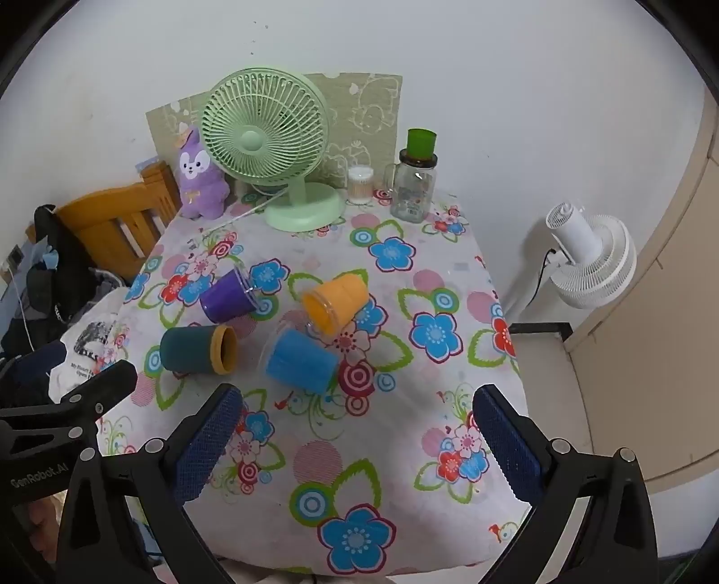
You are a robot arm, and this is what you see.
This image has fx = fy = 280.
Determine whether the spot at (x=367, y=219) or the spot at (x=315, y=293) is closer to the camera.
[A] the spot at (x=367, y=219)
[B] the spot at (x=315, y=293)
[B] the spot at (x=315, y=293)
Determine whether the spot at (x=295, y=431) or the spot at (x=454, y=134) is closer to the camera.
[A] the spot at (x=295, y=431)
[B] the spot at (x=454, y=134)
[A] the spot at (x=295, y=431)
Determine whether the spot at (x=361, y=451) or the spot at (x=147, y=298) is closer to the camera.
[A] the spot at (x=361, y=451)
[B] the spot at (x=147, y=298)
[A] the spot at (x=361, y=451)
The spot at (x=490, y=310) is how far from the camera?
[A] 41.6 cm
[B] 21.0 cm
[A] 41.6 cm
